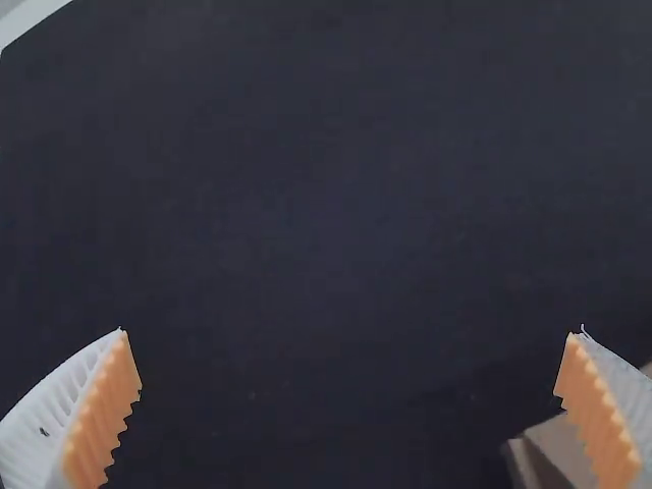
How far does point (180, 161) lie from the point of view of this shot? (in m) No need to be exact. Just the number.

0.44

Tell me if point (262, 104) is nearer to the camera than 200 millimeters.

no

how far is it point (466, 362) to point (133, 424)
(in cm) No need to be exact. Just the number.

23

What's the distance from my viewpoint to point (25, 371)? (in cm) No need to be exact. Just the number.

39

